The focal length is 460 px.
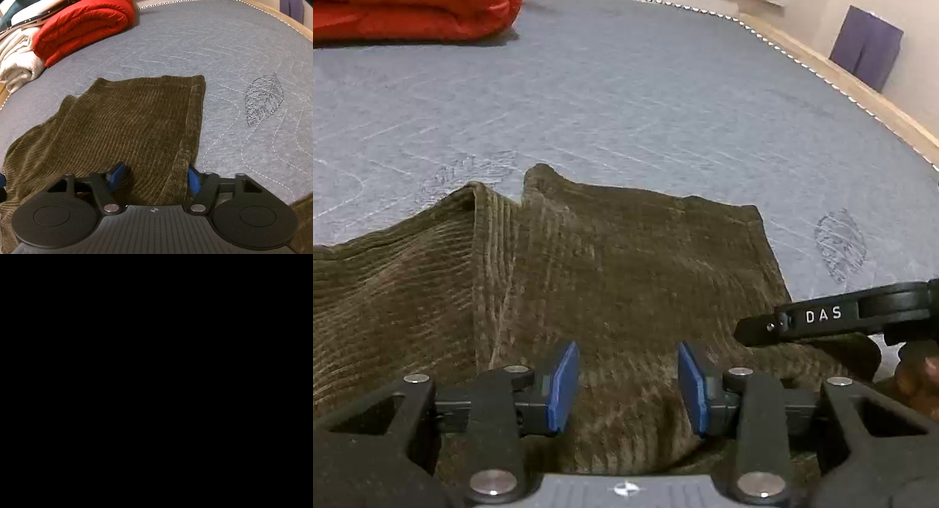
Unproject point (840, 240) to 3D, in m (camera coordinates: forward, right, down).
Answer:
(0.487, 0.248, -0.015)

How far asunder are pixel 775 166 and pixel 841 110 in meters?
0.472

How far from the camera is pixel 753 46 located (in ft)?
3.739

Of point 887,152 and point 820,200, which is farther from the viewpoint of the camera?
point 887,152

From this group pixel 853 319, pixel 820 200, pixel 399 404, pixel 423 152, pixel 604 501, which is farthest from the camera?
pixel 820 200

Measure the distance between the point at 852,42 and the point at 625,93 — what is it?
98.7 centimetres

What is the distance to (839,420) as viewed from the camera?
3.14 inches

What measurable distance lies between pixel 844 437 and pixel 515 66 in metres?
0.681

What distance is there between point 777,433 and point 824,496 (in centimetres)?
2.0

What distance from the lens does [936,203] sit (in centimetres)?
66.0

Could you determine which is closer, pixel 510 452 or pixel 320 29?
pixel 510 452

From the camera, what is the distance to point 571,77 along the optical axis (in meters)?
0.654

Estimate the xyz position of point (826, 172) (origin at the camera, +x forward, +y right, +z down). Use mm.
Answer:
(617, 295, -117)

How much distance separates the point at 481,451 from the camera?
2.75 inches

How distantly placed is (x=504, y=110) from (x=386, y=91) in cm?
16.5

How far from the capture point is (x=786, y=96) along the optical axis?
85.7 cm

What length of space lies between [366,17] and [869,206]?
829mm

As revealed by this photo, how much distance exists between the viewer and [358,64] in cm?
54.9

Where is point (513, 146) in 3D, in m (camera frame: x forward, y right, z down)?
(0.471, -0.122, -0.116)

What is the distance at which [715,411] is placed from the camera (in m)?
0.097

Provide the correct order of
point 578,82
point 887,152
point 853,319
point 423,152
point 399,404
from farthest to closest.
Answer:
point 887,152 → point 578,82 → point 423,152 → point 853,319 → point 399,404

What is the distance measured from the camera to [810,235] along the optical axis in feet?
1.563

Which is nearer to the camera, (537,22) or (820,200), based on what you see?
(820,200)
